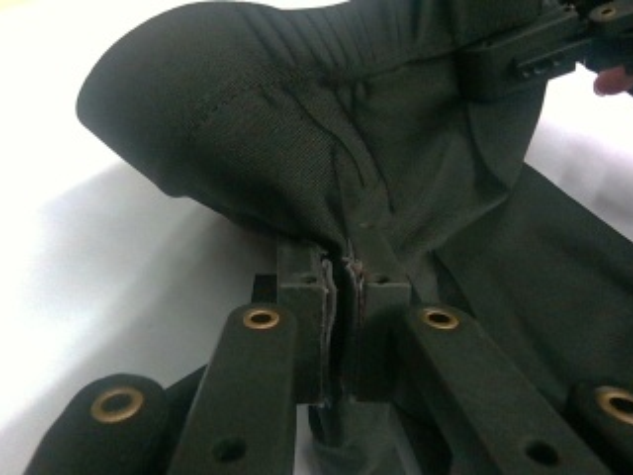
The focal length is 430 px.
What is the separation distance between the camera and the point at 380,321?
80 millimetres

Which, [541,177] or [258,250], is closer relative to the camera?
[258,250]

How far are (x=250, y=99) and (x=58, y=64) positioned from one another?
137mm

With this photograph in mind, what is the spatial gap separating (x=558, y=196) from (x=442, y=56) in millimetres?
114

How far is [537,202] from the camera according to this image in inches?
8.96

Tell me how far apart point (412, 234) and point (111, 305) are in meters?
0.108

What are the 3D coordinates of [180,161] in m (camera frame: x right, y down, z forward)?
(-0.031, -0.018, 0.097)

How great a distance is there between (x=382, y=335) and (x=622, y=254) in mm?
196

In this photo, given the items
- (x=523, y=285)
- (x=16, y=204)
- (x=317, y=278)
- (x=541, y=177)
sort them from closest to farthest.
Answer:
1. (x=317, y=278)
2. (x=16, y=204)
3. (x=523, y=285)
4. (x=541, y=177)

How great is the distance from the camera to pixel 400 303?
8.1 centimetres

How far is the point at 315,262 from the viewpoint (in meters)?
0.091

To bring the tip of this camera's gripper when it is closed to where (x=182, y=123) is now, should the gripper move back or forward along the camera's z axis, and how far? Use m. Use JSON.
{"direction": "back", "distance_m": 0.020}

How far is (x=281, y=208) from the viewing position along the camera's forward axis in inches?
3.93

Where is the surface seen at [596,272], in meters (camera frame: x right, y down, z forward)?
(0.133, 0.017, 0.214)

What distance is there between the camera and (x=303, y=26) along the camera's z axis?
4.76 inches

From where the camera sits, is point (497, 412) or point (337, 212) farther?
point (337, 212)

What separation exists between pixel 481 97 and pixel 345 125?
85mm

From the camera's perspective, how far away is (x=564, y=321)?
19.4cm

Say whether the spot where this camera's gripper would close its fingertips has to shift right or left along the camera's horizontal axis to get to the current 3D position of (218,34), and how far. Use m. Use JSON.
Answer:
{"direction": "left", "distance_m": 0.024}

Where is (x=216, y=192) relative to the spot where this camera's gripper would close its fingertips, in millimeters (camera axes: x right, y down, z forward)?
(-25, -18, -11)

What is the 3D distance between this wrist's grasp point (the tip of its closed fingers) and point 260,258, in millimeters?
50

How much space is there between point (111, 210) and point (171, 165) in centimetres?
6.6

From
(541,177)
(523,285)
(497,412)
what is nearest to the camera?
(497,412)

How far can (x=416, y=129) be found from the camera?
0.168 m

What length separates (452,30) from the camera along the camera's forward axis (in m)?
0.161

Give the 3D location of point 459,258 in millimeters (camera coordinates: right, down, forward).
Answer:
(62, 9, 194)

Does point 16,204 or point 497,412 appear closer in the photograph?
point 497,412
